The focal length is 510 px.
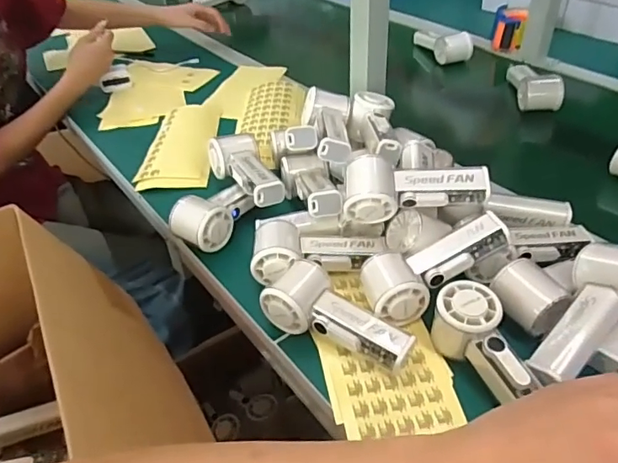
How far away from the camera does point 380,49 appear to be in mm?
746

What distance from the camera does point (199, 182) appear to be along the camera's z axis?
2.460 ft

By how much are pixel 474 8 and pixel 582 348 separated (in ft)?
4.461

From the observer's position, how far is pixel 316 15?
231.4 centimetres

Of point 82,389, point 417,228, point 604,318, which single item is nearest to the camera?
point 82,389

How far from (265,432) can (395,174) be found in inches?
19.73

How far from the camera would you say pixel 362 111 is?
702 mm

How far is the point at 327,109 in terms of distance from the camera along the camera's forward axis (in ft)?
2.247

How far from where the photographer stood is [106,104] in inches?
38.44

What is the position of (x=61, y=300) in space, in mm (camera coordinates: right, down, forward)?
(-237, 67, 487)

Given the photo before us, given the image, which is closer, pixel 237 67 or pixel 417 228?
pixel 417 228

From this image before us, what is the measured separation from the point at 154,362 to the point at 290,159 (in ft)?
1.013

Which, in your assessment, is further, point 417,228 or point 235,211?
point 235,211

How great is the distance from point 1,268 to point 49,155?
524 mm

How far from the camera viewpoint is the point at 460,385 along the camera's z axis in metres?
0.471

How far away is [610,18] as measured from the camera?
1.069 metres

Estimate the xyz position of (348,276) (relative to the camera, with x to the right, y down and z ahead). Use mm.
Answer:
(44, 51, 577)

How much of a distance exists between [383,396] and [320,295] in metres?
0.113

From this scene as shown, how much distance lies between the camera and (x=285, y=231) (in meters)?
0.580

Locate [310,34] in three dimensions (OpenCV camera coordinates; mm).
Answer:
(6, -924, 2383)

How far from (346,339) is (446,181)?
0.658 feet

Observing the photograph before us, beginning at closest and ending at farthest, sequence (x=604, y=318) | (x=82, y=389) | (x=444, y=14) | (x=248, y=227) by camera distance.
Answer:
1. (x=82, y=389)
2. (x=604, y=318)
3. (x=248, y=227)
4. (x=444, y=14)
